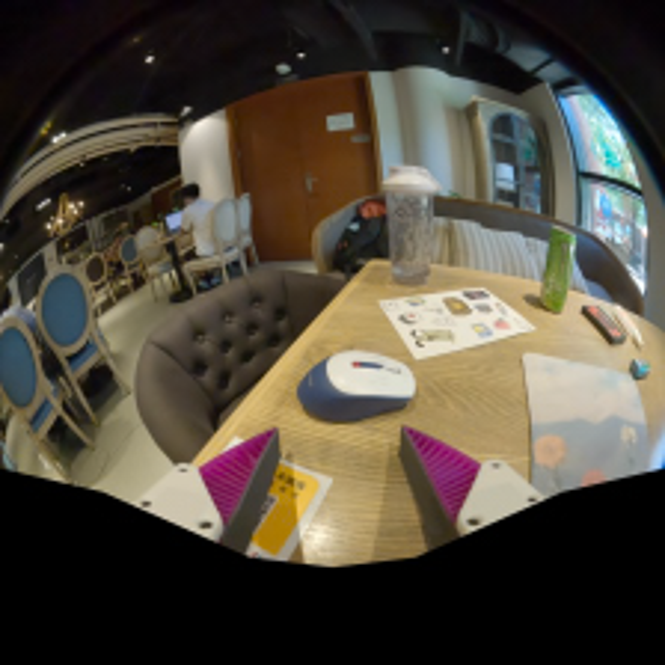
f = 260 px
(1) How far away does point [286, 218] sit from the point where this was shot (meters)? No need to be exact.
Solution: 3.1 meters
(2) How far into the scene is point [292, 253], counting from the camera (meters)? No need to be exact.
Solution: 3.3 meters
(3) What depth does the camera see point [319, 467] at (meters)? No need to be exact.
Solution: 0.2 meters
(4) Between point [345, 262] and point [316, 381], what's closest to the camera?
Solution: Point [316, 381]
